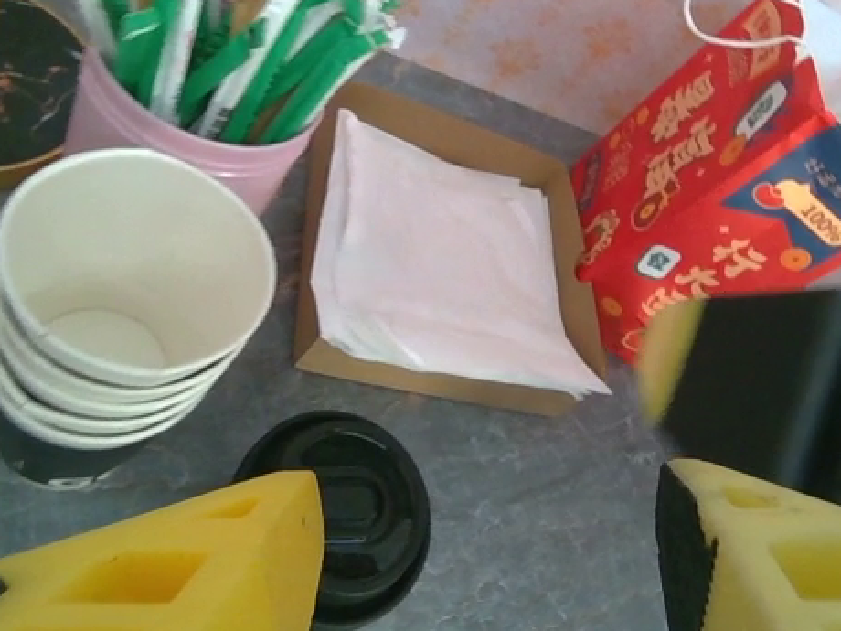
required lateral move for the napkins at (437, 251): left
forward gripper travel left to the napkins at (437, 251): 0.397 meters
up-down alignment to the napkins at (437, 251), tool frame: 0.168 meters down
